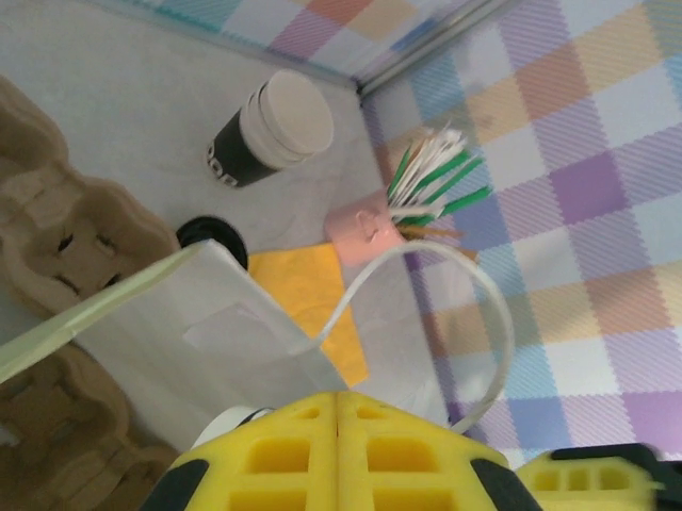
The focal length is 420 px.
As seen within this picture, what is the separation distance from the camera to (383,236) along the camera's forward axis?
0.555 m

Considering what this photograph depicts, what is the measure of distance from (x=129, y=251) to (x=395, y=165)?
60.1 cm

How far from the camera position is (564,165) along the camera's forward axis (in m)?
0.645

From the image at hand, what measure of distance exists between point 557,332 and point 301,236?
44.3 cm

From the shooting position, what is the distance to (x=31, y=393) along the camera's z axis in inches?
11.90

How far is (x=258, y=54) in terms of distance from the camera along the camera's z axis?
2.074ft

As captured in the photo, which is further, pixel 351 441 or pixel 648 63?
pixel 648 63

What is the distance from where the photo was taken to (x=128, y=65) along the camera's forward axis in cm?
45.5

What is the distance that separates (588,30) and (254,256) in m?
0.585

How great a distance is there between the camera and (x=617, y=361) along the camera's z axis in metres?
0.621

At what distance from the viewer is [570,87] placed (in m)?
0.629

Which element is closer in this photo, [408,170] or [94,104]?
[94,104]

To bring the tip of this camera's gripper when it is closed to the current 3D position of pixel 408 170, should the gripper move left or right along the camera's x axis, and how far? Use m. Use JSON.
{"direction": "right", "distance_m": 0.091}

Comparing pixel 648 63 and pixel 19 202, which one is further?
pixel 648 63

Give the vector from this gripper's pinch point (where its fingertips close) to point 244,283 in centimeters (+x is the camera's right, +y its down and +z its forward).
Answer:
(-3.9, -2.4, 8.2)

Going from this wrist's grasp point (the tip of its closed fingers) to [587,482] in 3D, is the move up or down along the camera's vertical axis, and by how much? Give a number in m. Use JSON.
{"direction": "down", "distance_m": 0.051}

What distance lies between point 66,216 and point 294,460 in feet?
0.984

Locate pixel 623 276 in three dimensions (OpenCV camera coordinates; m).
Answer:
(0.423, 0.028, 0.607)

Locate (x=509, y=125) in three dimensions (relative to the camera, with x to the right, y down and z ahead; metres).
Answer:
(0.291, -0.219, 0.691)

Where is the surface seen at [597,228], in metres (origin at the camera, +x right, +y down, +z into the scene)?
(0.395, -0.043, 0.624)

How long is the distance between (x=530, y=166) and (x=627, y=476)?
610mm

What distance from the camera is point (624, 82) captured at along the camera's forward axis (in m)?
0.586

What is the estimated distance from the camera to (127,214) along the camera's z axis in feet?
1.080

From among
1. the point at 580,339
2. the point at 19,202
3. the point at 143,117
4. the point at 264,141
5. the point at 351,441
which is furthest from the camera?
the point at 580,339

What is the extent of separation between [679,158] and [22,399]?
0.772 metres

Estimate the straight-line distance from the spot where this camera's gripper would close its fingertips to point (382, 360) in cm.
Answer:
56.0

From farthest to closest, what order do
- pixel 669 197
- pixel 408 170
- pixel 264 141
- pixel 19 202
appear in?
pixel 669 197 > pixel 408 170 > pixel 264 141 > pixel 19 202
